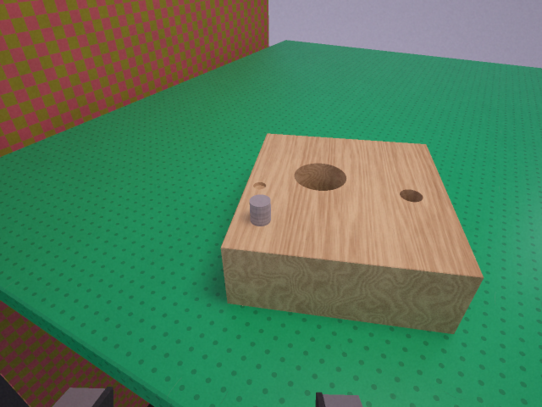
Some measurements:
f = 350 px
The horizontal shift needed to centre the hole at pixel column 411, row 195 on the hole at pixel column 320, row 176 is 3 in.
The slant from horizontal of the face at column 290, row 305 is 90 degrees.
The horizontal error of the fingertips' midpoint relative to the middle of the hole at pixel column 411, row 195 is 9 in.
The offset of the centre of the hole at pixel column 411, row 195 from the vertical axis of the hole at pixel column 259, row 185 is 5 in.
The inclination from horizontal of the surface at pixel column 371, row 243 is 0 degrees.
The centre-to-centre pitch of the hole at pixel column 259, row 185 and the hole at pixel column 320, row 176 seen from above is 2 in.
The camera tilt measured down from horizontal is 36 degrees.
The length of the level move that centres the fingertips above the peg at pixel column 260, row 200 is 6 in.
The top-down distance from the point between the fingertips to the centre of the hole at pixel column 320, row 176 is 9 in.
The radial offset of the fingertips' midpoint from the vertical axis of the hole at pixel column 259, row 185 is 8 in.
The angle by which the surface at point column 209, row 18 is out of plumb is 0 degrees.
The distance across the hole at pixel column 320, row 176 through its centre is 2 in.
